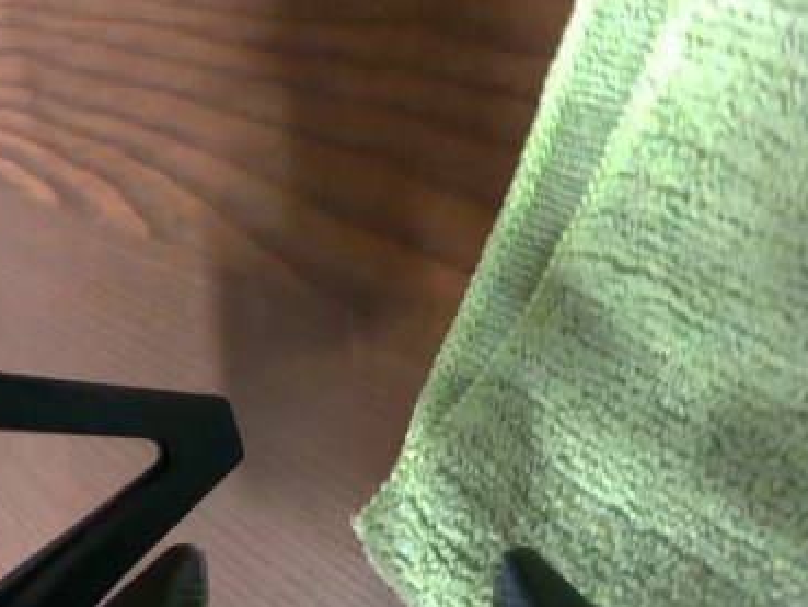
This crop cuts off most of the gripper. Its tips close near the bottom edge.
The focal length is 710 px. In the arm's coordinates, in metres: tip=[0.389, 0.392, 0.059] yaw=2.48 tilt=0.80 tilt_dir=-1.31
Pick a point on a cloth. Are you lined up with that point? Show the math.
Cloth: at (747, 277)
Where the gripper would land if it went straight down: (510, 530)
Error right in the picture ≈ 0.038 m
Error up in the picture ≈ 0.046 m
Picture right, in the arm's axes = (cos(yaw), sin(yaw)) = (cos(2.48), sin(2.48)) = (-0.789, 0.614)
Picture up, in the arm's axes = (-sin(yaw), cos(yaw)) = (-0.614, -0.789)
Move = error right × picture right + error up × picture up = 0.038 × (-0.789, 0.614) + 0.046 × (-0.614, -0.789) = (-0.058, -0.013) m
New position = tip + move = (0.389, 0.392) + (-0.058, -0.013) = (0.331, 0.379) m
Distance to move = √((-0.058)² + (-0.013)²) = 0.059 m
Lined up (within 0.02 m)? 0.059 ≥ 0.02, so no
